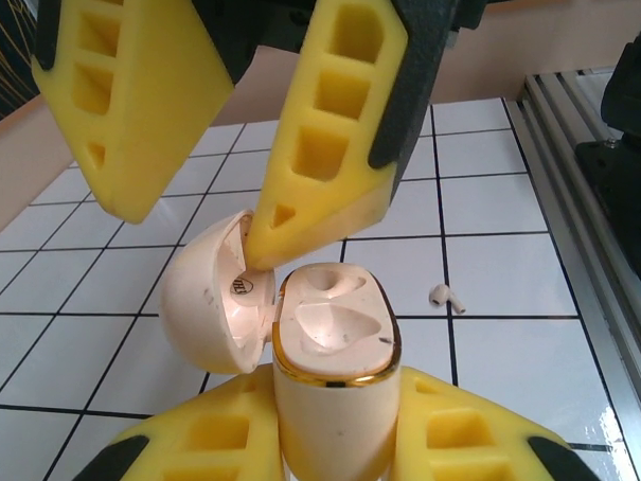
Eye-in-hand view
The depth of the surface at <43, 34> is 9.3 centimeters.
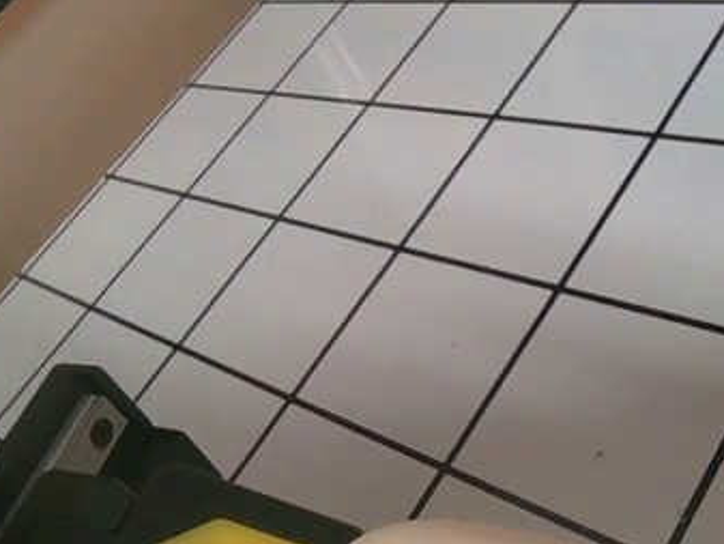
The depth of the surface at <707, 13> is 46.7 centimeters.
